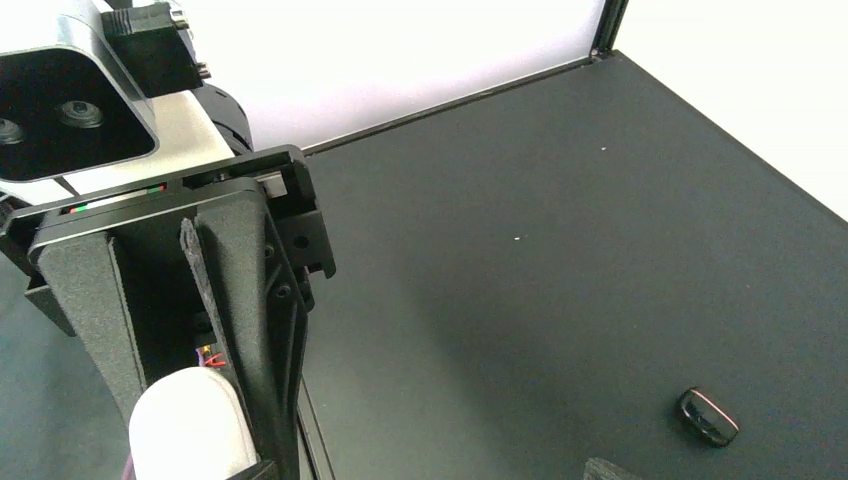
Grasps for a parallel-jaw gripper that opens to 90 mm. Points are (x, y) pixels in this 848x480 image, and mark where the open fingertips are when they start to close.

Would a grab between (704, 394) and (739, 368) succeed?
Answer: No

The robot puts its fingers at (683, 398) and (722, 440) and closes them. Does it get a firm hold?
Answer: No

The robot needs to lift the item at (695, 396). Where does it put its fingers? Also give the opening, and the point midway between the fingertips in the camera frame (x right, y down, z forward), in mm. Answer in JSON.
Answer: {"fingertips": [[665, 391], [739, 451]], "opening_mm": 78, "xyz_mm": [282, 179, 429]}

